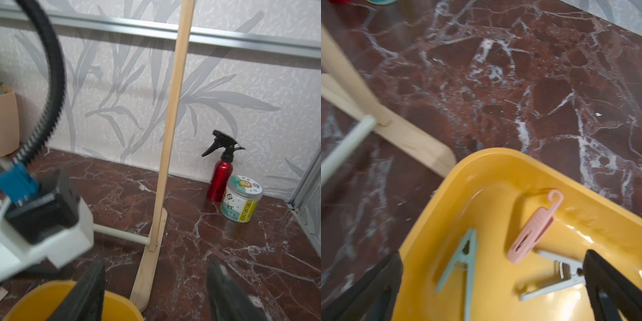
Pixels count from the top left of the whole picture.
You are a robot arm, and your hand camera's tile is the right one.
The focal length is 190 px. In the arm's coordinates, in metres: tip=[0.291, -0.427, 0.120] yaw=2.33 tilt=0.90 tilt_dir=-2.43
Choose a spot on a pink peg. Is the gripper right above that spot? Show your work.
Pink peg: pixel (536, 227)
Going straight down, the gripper lands at: (487, 252)
Error right in the picture ≈ 0.045 m
Error up in the picture ≈ 0.020 m
Picture right, in the arm's axes = (cos(yaw), sin(yaw)) = (cos(2.33), sin(2.33)) = (-0.688, 0.725)
Picture up, in the arm's axes = (-sin(yaw), cos(yaw)) = (-0.725, -0.688)
Move = error right * picture right + error up * picture up = 0.045 * (-0.688, 0.725) + 0.020 * (-0.725, -0.688) = (-0.045, 0.019) m
Target = tip + move = (0.291, -0.427) + (-0.045, 0.019) = (0.246, -0.408) m
Length of the move = sqrt((-0.045)^2 + 0.019^2) = 0.049 m
Lined up (within 0.02 m)? 0.049 >= 0.02, so no
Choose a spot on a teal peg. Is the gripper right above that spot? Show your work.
Teal peg: pixel (470, 270)
Going straight down, the gripper lands at: (487, 252)
Error right in the picture ≈ -0.016 m
Error up in the picture ≈ -0.014 m
Picture right, in the arm's axes = (cos(yaw), sin(yaw)) = (cos(2.33), sin(2.33)) = (-0.688, 0.725)
Picture up, in the arm's axes = (-sin(yaw), cos(yaw)) = (-0.725, -0.688)
Move = error right * picture right + error up * picture up = -0.016 * (-0.688, 0.725) + (-0.014) * (-0.725, -0.688) = (0.021, -0.002) m
Target = tip + move = (0.291, -0.427) + (0.021, -0.002) = (0.312, -0.429) m
Length of the move = sqrt(0.021^2 + (-0.002)^2) = 0.021 m
Lined up (within 0.02 m)? 0.021 >= 0.02, so no
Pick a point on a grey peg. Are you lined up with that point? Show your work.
Grey peg: pixel (556, 288)
Going straight down, the gripper lands at: (487, 252)
Error right in the picture ≈ 0.064 m
Error up in the picture ≈ -0.028 m
Picture right, in the arm's axes = (cos(yaw), sin(yaw)) = (cos(2.33), sin(2.33)) = (-0.688, 0.725)
Picture up, in the arm's axes = (-sin(yaw), cos(yaw)) = (-0.725, -0.688)
Move = error right * picture right + error up * picture up = 0.064 * (-0.688, 0.725) + (-0.028) * (-0.725, -0.688) = (-0.024, 0.066) m
Target = tip + move = (0.291, -0.427) + (-0.024, 0.066) = (0.267, -0.361) m
Length of the move = sqrt((-0.024)^2 + 0.066^2) = 0.070 m
Lined up (within 0.02 m)? 0.070 >= 0.02, so no
